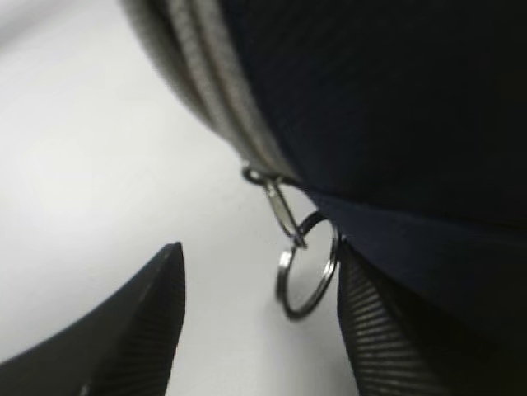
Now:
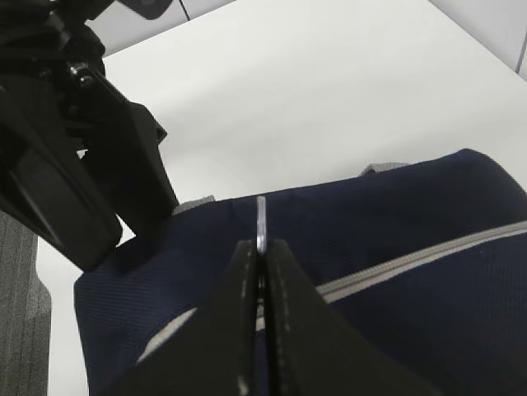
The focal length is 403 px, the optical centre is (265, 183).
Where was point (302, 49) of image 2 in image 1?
out of view
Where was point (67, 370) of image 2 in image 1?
[27, 272]
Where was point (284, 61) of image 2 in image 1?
out of view
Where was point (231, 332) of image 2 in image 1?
on the gripper
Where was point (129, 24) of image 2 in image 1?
out of view
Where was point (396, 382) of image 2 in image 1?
on the gripper
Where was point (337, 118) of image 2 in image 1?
out of view
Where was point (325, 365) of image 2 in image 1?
on the gripper
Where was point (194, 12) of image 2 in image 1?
out of view
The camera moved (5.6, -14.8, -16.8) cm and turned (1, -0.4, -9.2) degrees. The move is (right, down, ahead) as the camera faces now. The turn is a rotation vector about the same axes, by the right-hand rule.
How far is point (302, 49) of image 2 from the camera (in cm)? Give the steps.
Match in image 1: out of view, so can't triangulate
Estimated depth ≈ 60.3 cm
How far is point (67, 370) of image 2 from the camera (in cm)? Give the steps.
Match in image 1: (27, 272)
Lens distortion: small
Without the rotation = (27, 272) rotated by (-1, 0.4, 9.2) degrees = (18, 240)
Disparity in y = 240 - 370 = -130 px
Pixels from centre = 240 - 183 = 57 px
Depth = (focal length × move down - pixels from centre × move ahead) / disparity = (403 × (-14.8) - 57 × (-16.8)) / (-130) = (-5964.4 - (-957.6)) / (-130) = -5006.8 / (-130) = 38.5 cm
